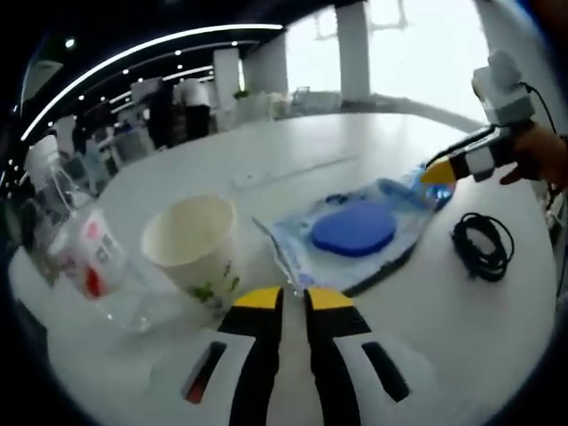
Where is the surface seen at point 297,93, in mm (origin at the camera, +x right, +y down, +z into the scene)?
(92, -1757, 2497)

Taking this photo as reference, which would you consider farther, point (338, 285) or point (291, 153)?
point (291, 153)

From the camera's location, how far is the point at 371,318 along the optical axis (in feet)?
0.396

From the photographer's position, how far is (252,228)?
0.221m

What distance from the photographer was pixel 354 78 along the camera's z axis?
7.326 feet

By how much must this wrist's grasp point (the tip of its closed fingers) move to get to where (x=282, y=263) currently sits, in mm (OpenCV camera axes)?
(-6, 0, 44)

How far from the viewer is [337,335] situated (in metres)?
0.065

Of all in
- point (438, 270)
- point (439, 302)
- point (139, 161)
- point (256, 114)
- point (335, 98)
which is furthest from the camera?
point (335, 98)

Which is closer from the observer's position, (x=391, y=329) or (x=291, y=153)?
(x=391, y=329)

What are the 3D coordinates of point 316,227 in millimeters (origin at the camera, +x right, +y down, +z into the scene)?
(26, 20, 195)

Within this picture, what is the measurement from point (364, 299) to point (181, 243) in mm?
151

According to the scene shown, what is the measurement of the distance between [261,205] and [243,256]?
9.2 cm

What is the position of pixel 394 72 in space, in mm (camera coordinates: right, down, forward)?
(1322, -1752, 1672)

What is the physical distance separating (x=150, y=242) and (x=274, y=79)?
5.071 metres

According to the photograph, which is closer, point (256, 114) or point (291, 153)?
point (291, 153)

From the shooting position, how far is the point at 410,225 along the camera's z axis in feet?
0.623

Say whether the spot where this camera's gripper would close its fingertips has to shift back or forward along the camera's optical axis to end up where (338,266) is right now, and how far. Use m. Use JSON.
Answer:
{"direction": "forward", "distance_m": 0.035}

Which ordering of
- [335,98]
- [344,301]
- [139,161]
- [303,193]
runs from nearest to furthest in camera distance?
[344,301]
[303,193]
[139,161]
[335,98]

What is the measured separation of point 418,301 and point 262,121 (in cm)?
213.9

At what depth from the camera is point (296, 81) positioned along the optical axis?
338.1 centimetres

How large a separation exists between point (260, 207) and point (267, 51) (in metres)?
5.395

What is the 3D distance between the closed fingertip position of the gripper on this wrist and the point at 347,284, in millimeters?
54

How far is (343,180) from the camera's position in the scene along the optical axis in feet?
1.008

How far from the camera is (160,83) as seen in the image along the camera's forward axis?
1598mm

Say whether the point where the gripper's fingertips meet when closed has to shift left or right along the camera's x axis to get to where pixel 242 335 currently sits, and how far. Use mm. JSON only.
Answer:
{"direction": "left", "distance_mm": 18}

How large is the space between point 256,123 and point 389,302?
210.7 cm

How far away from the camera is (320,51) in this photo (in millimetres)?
2511
